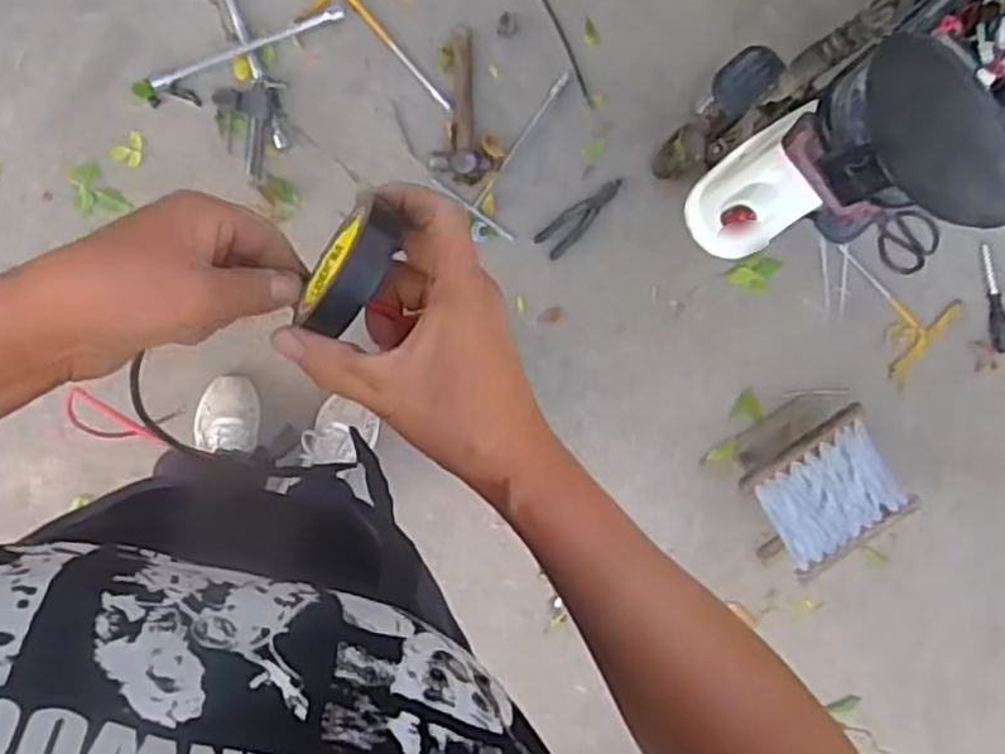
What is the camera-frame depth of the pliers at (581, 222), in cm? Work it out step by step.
Edge pixels: (550, 248), (622, 184)
Actual span across the view ≈ 16.5 cm
Span in the image = √((622 - 550)² + (248 - 184)²) = 96 px
Focal length ≈ 800 px
Distance from the camera = focal length · actual span / span in the image = 800 · 16.5 / 96 = 137.5 cm
